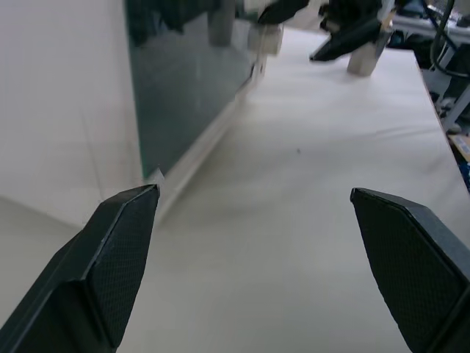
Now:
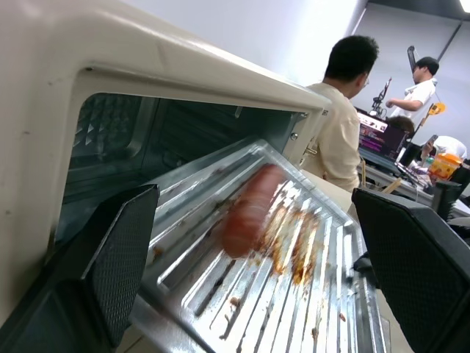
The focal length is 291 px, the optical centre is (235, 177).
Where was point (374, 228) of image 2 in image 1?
on the gripper
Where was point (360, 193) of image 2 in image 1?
on the gripper
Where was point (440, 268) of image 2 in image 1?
on the gripper
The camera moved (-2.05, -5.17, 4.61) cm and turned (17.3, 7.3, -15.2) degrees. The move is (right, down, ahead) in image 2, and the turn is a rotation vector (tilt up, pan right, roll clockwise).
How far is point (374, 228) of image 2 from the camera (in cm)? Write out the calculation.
Same point in image 1: it moves with the camera, so can't triangulate
Depth by eye ≈ 8.8 cm
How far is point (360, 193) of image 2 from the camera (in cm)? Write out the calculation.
Same point in image 1: it moves with the camera, so can't triangulate
Depth by eye ≈ 10.0 cm
